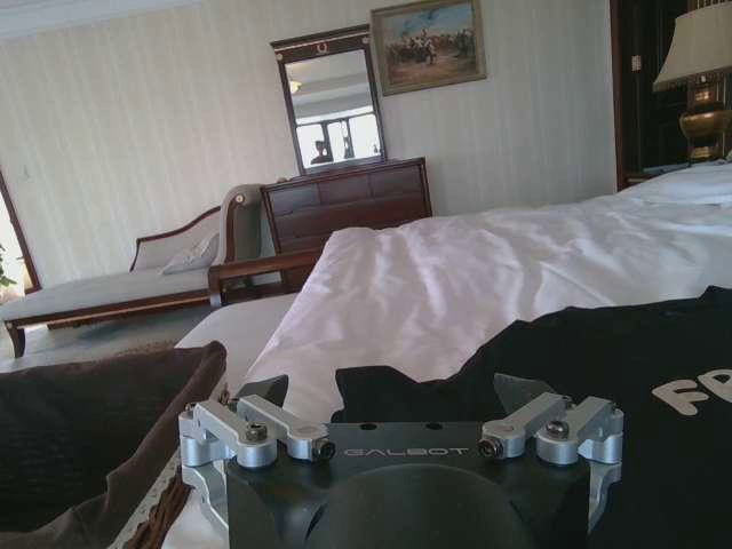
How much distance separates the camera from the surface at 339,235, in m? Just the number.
1.54

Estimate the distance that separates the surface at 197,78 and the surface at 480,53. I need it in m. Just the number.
2.08

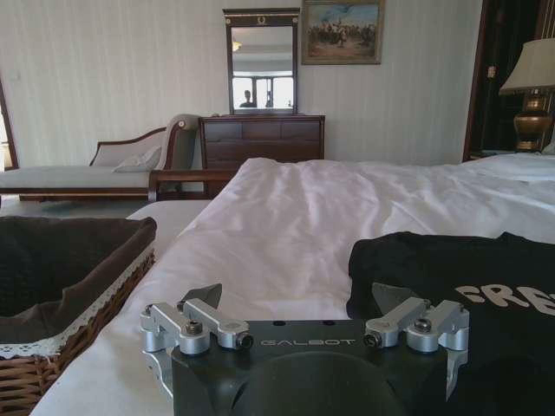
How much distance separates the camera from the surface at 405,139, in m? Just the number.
3.53

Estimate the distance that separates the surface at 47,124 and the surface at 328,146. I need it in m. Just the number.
2.85

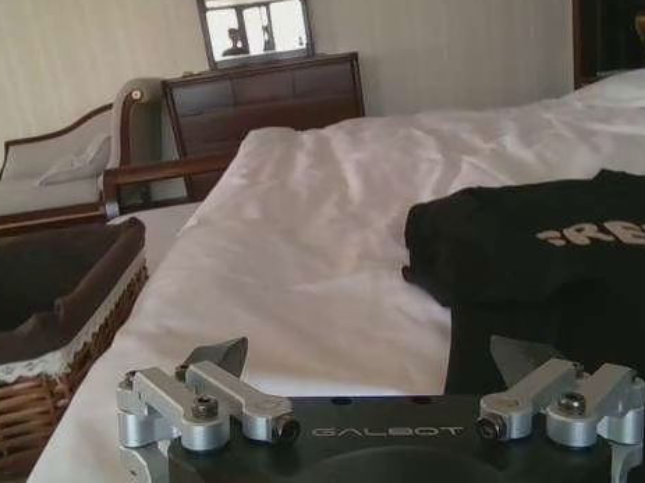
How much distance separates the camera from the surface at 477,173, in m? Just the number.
0.83

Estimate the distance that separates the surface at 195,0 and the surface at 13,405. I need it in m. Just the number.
3.38

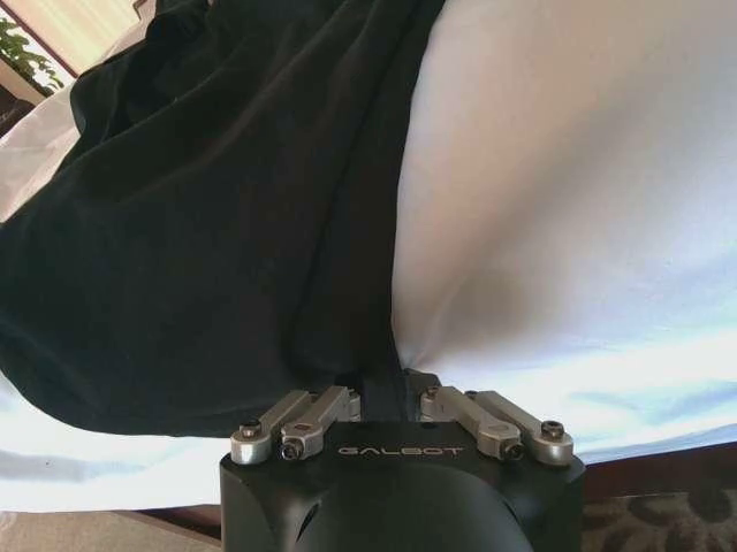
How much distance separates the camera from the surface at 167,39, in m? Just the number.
0.35

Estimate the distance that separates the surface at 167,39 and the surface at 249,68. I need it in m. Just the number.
0.13

